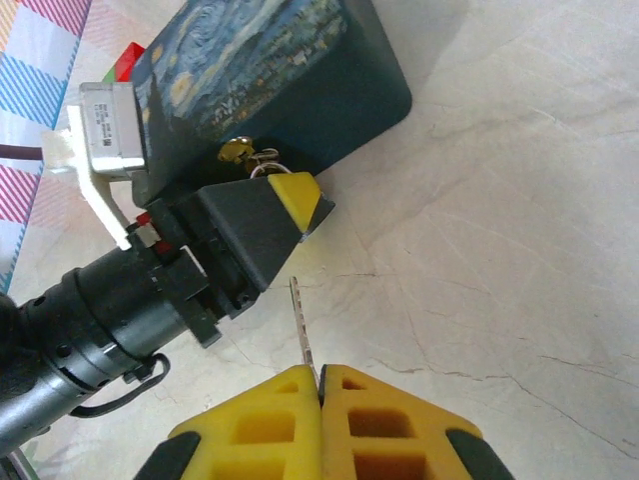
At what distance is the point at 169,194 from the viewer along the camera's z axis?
230 millimetres

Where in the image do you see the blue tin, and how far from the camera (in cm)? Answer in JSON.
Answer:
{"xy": [251, 51], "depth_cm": 20.4}

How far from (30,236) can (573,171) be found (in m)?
0.689

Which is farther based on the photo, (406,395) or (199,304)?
(199,304)

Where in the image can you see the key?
[301, 320]

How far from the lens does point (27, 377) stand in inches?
6.45

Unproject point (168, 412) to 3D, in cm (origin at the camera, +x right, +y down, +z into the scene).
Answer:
(-11.4, 13.3, 30.4)

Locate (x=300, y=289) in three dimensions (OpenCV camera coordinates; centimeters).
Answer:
(-0.9, 3.0, 24.8)

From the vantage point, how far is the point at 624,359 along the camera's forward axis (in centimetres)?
14.7

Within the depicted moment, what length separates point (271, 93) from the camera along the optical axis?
0.613 feet

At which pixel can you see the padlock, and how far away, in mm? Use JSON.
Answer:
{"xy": [252, 159], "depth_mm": 218}

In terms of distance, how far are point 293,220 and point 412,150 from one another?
0.079 metres

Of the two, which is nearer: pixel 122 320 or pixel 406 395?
pixel 406 395

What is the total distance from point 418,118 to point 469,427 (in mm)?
190

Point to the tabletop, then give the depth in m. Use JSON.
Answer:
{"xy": [499, 251], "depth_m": 0.181}

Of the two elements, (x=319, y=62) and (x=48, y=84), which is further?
(x=48, y=84)

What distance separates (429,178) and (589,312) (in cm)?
9.6

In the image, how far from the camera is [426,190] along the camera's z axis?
8.26 inches

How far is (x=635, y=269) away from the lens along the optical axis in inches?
5.90

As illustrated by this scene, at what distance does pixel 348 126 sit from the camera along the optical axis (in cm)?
21.9

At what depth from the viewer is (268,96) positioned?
188mm
